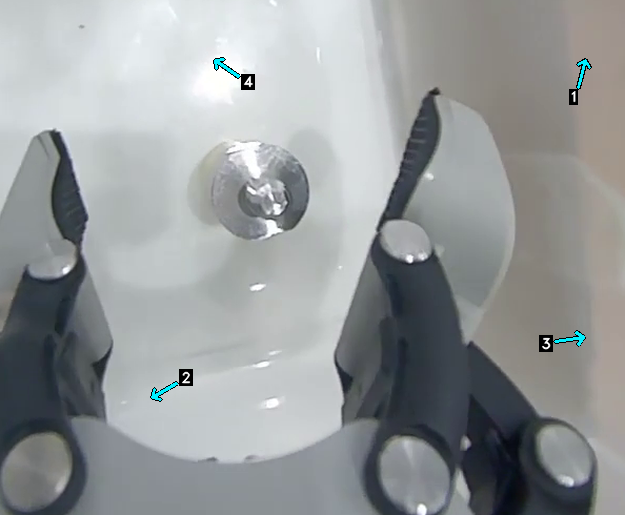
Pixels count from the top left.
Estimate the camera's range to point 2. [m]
0.185
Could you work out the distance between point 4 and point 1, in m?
0.110
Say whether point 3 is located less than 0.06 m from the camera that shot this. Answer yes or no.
No.
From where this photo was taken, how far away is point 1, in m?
0.103
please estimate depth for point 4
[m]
0.160
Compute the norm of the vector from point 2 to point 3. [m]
0.135
